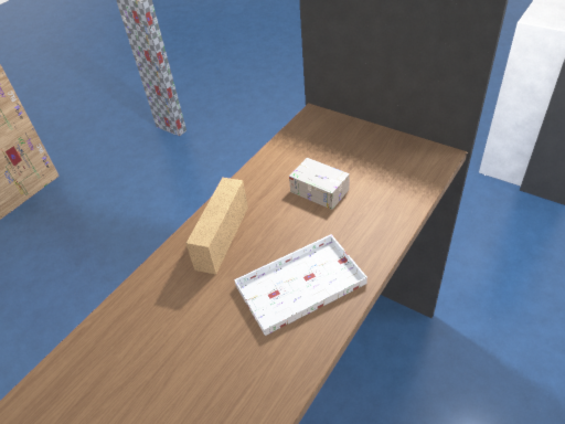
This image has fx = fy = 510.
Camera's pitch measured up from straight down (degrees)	44
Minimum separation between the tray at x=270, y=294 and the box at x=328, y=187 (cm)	10.7
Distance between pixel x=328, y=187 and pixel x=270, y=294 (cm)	32.7
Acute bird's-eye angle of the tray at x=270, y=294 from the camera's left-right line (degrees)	28
